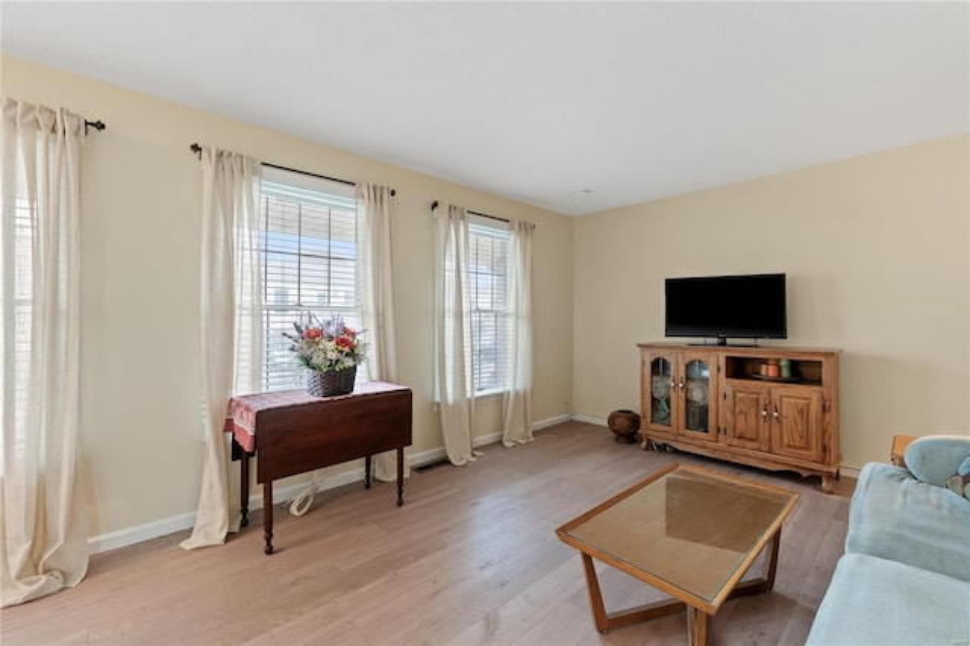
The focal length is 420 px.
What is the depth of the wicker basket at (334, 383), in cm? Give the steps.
Edges: (307, 384), (355, 380)
Physical span ≈ 29.1 cm
Span in pixels = √((355 − 307)² + (384 − 380)²) = 48 px
Depth = focal length × physical span / span in pixels = 420 × 29.1 / 48 = 254.6 cm
